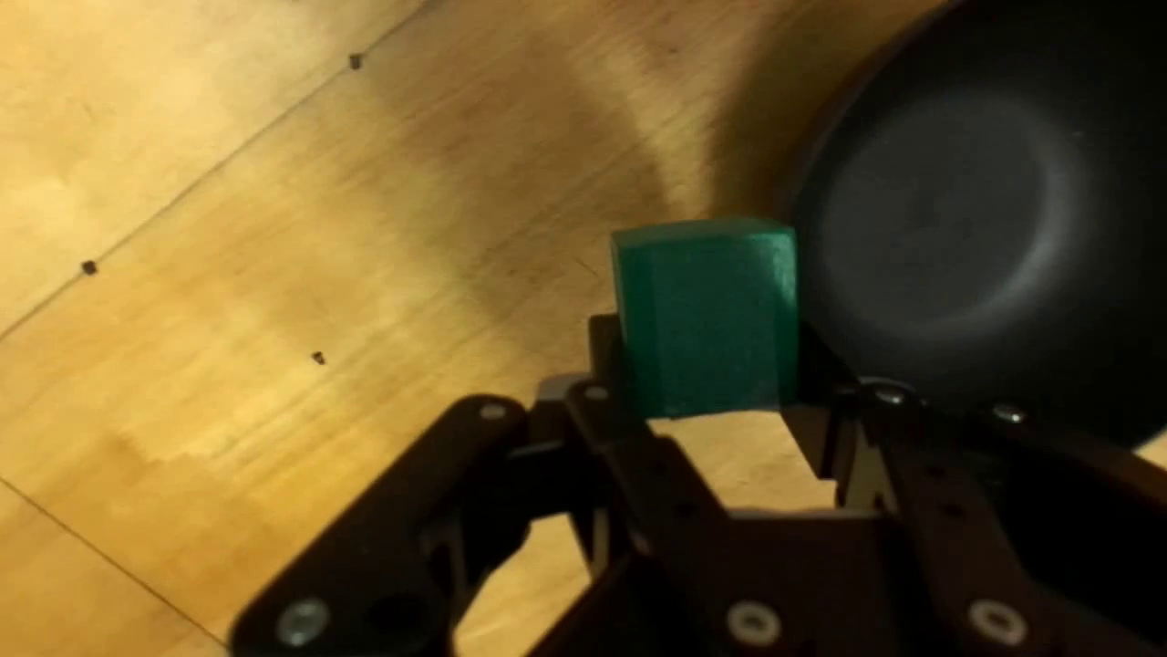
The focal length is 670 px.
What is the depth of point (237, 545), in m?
0.290
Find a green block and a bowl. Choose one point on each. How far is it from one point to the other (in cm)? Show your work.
Green block: pixel (707, 319), depth ≈ 14.4 cm
Bowl: pixel (965, 211), depth ≈ 23.4 cm
Gap across the image ≈ 11.4 cm
Depth gap = 23.4 - 14.4 = 9.0 cm
Total distance = √(gap across the image² + depth gap²) = √(11.4² + 9.0²) = 14.5 cm
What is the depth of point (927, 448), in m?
0.102
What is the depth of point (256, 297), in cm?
25.4
